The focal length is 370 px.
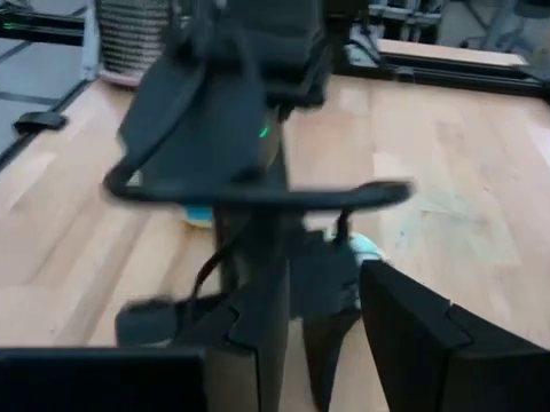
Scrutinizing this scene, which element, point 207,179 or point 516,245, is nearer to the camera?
point 207,179

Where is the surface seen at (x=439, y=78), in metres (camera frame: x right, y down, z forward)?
(0.270, -0.209, 0.602)

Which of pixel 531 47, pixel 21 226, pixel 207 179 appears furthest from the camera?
pixel 531 47

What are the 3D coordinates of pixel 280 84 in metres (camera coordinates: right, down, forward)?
(0.003, -0.067, 0.205)

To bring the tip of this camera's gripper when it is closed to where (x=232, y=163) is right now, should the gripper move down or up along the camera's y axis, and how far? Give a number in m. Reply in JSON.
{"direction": "up", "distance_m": 0.036}

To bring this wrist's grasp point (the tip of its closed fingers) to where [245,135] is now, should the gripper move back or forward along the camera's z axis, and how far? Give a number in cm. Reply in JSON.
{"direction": "forward", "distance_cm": 4.0}

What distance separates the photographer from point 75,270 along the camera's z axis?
328 millimetres

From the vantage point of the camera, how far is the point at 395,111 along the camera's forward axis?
544 millimetres

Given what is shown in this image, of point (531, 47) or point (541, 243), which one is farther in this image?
point (531, 47)

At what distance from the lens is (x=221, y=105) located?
153 millimetres

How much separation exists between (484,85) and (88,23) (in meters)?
0.613

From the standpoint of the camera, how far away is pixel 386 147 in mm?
480

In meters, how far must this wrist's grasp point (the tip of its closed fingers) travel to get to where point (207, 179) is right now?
0.062

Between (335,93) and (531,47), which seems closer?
(335,93)

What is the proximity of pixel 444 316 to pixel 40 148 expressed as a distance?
1.622ft

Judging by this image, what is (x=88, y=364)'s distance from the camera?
0.119 feet

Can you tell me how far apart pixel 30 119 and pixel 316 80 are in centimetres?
41.7

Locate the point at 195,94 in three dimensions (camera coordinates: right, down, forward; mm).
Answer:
(-32, -46, 155)

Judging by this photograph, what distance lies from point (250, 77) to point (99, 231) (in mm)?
271

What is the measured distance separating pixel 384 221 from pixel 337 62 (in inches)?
13.25

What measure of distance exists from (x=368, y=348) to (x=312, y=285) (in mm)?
147

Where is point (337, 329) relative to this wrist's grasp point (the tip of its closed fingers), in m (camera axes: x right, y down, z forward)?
(0.025, 0.058, 0.125)

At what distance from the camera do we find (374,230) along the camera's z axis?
37.6 cm

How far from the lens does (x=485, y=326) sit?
0.211 feet

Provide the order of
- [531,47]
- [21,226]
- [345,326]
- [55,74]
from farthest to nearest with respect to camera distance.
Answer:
[531,47], [55,74], [21,226], [345,326]

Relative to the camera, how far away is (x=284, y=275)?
0.304 ft

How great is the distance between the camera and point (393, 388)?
0.080 meters
